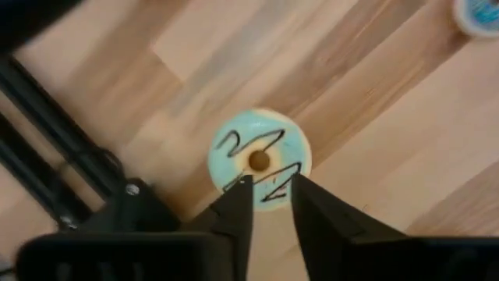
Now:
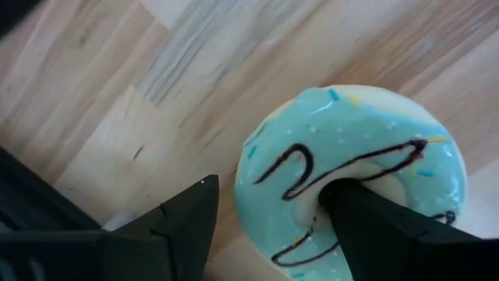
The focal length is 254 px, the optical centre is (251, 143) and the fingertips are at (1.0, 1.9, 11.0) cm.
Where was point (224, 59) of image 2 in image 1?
[208, 96]
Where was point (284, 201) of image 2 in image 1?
[227, 158]
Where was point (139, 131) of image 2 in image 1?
[164, 132]
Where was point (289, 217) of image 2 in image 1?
[230, 166]
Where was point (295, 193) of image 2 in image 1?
[233, 154]
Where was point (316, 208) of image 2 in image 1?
[246, 164]
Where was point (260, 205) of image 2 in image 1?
[217, 159]
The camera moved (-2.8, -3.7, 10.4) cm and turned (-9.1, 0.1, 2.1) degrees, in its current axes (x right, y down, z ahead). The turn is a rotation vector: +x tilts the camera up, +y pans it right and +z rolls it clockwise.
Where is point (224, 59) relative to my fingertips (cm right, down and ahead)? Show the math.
Same point in image 1: (208, 96)
Lens distortion: small
Corrected for the turn = (208, 96) rotated by (9.1, -0.1, -2.1) degrees = (203, 54)
Parallax in x = 203 - 224 = -21 px
Pixels from centre = 203 - 251 = -48 px
Depth = (focal length * move right - pixels from centre * move ahead) / parallax = (254 * (-2.8) - (-48) * 10.4) / (-21) = (-711.2 - (-499.2)) / (-21) = -212 / (-21) = 10.1 cm
Right of the camera = (x - centre x) * depth / focal length = (224 - 251) * 10.1 / 254 = -1.1 cm
Down from the camera = (y - centre y) * depth / focal length = (59 - 143) * 10.1 / 254 = -3.3 cm
Offset = (right, down, depth) - fingertips = (-1.1, -3.3, 10.1) - (1.0, 1.9, 11.0) = (-2.1, -5.2, -0.9) cm
Would the fingertips close on that exact spot? no
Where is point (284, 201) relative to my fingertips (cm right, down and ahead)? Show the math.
Same point in image 1: (227, 158)
Lens distortion: small
Corrected for the turn = (227, 158) rotated by (9.1, -0.1, -2.1) degrees = (226, 118)
Parallax in y = 118 - 201 = -83 px
Pixels from centre = 118 - 143 = -25 px
Depth = (focal length * move down - pixels from centre * move ahead) / parallax = (254 * (-3.7) - (-25) * 10.4) / (-83) = (-939.8 - (-260)) / (-83) = -679.8 / (-83) = 8.2 cm
Right of the camera = (x - centre x) * depth / focal length = (284 - 251) * 8.2 / 254 = 1.1 cm
Down from the camera = (y - centre y) * depth / focal length = (201 - 143) * 8.2 / 254 = 1.9 cm
Offset = (right, down, depth) - fingertips = (1.1, 1.9, 8.2) - (1.0, 1.9, 11.0) = (0.1, 0.0, -2.8) cm
Would the fingertips close on that exact spot? maybe
